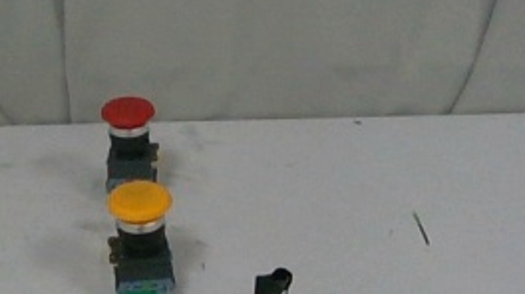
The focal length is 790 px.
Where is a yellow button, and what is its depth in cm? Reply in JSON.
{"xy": [142, 201], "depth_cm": 45.5}
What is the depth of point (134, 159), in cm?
56.4
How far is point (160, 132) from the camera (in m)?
0.675
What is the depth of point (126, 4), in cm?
61.3
